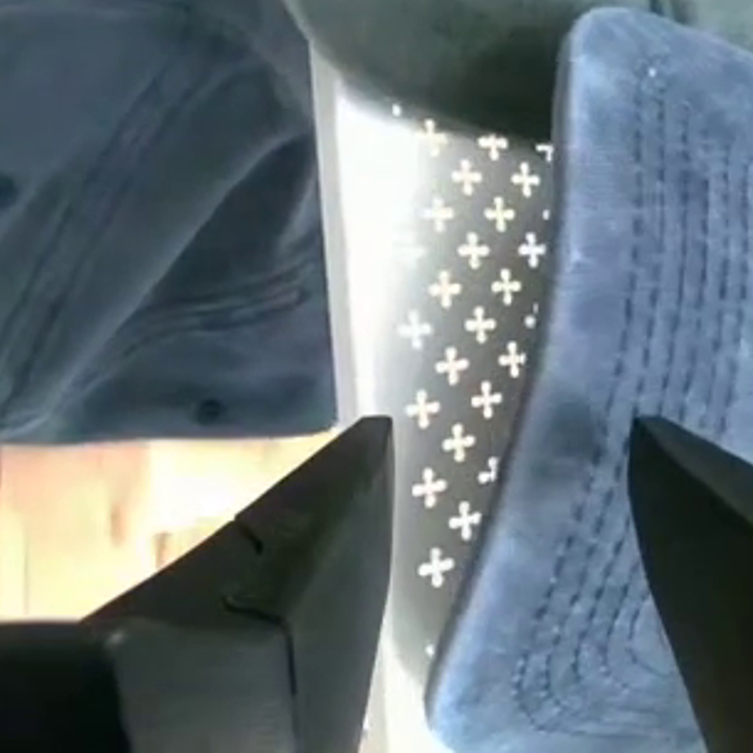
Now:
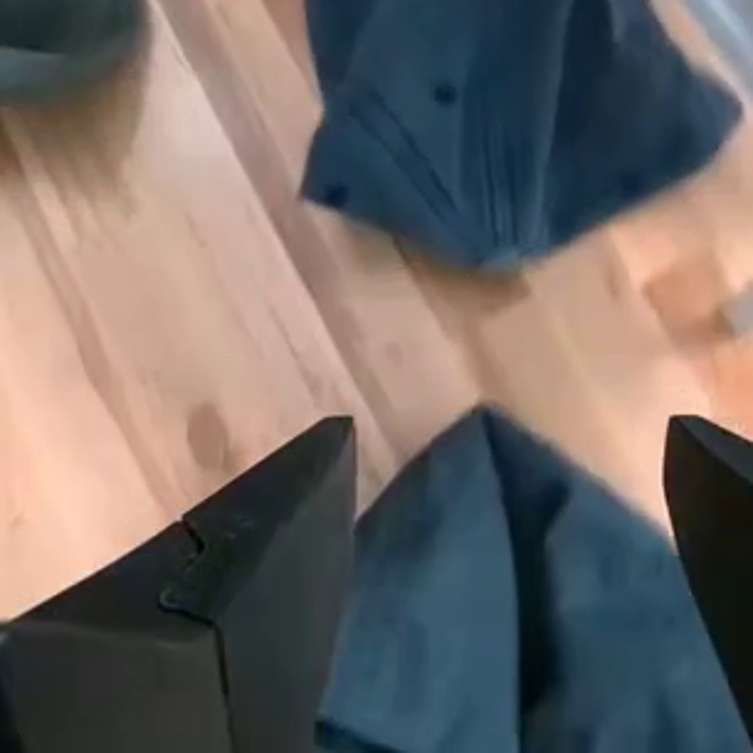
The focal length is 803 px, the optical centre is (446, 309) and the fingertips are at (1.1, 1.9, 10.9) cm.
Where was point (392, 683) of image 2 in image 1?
out of view
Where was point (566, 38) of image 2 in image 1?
[228, 196]
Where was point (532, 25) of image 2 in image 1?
[189, 161]
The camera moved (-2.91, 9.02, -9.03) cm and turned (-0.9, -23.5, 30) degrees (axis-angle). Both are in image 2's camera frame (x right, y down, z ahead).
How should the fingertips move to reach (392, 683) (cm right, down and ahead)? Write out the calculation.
Same point in image 1: out of view, so can't triangulate
Depth by eye ≈ 25.2 cm
Right of the camera = (x - centre x) · depth / focal length = (392 - 446) · 25.2 / 803 = -1.7 cm
Down from the camera = (y - centre y) · depth / focal length = (683 - 309) · 25.2 / 803 = 11.7 cm
From the fingertips = (right, down, depth) - fingertips = (-1.7, 11.7, 25.2) - (1.1, 1.9, 10.9) = (-2.8, 9.8, 14.3) cm
Is that point where the fingertips would close? no
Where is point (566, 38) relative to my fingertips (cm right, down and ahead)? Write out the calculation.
Same point in image 1: (228, 196)
Lens distortion: small
With the camera's turn undone = (228, 196) rotated by (0.9, 23.5, -30) degrees = (519, 224)
Shift in y = 224 - 38 = 186 px
Pixels from centre = 224 - 309 = -85 px
Depth = (focal length · move down - pixels from centre · move ahead) / shift = (803 · 9.02 - (-85) · (-9.03)) / 186 = (7243.06 - 767.55) / 186 = 6475.51 / 186 = 34.8 cm
Right of the camera = (x - centre x) · depth / focal length = (566 - 446) · 34.8 / 803 = 5.2 cm
Down from the camera = (y - centre y) · depth / focal length = (38 - 309) · 34.8 / 803 = -11.7 cm
From the fingertips = (right, down, depth) - fingertips = (5.2, -11.7, 34.8) - (1.1, 1.9, 10.9) = (4.1, -13.6, 23.9) cm
Is that point where the fingertips would close? no
